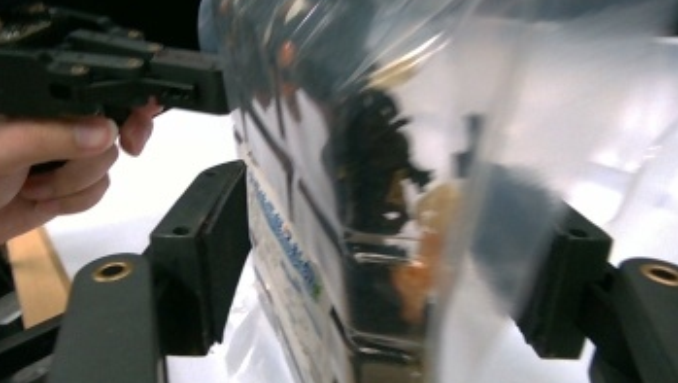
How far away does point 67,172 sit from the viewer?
8.37 inches

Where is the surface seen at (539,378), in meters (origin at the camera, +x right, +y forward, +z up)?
(0.095, 0.207, -0.089)

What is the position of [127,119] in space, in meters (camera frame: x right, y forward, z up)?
(-0.106, 0.206, 0.036)

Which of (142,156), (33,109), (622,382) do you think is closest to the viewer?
(622,382)

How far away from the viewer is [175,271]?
2.90 inches

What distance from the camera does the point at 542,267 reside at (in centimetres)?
7.9

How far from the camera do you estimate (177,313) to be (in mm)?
77

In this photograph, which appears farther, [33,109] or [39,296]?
[39,296]

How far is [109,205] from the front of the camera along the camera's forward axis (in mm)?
392

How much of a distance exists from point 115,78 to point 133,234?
8.29 inches

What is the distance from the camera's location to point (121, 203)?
0.391 m

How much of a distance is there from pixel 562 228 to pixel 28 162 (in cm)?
21.7

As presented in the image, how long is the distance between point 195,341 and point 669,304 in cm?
7.7

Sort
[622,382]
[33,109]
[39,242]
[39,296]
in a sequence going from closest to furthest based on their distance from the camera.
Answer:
[622,382] < [33,109] < [39,296] < [39,242]

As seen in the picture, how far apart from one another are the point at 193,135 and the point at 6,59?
0.321 metres

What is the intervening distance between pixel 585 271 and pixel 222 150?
1.319ft

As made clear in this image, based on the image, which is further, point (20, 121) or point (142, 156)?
point (142, 156)

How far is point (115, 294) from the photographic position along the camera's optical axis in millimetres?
62

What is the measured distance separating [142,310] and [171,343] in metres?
0.022

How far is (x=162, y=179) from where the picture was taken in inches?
16.23

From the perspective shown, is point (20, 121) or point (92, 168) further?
point (92, 168)

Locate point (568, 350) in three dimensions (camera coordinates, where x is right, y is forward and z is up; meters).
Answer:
(0.043, 0.082, -0.030)

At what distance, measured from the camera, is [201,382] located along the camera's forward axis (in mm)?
235
